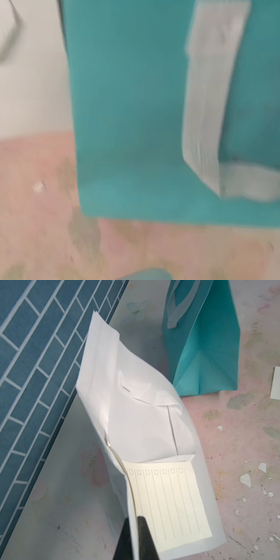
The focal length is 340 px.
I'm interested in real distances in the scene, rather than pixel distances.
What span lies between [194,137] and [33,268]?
21.4 centimetres

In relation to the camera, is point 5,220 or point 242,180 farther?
point 5,220

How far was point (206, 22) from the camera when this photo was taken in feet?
0.54

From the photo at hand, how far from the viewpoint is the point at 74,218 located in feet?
1.11

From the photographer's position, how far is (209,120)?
0.675ft

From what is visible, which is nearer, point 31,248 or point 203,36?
point 203,36

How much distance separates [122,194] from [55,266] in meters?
0.12

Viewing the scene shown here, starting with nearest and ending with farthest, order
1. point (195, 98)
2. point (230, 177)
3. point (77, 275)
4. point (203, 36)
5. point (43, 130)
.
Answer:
point (203, 36) → point (195, 98) → point (230, 177) → point (77, 275) → point (43, 130)

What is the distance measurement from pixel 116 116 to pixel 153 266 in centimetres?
17.4

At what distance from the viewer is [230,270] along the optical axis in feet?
1.04

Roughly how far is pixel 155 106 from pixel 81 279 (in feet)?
0.65

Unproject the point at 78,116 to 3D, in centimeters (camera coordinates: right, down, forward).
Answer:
(-3.7, -1.2, 20.8)

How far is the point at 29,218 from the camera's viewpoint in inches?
13.41

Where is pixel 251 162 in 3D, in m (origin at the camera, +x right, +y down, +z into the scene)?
(0.079, 0.015, 0.233)

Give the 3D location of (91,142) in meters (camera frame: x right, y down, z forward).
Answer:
(-0.031, 0.003, 0.224)

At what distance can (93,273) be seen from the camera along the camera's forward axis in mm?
321

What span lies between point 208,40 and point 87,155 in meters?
0.11

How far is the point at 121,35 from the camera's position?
0.553ft

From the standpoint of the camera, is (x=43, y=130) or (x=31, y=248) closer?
(x=31, y=248)

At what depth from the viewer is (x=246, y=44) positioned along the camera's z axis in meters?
0.17

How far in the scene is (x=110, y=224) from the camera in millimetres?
335

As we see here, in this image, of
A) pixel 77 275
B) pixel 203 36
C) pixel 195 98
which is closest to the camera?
pixel 203 36
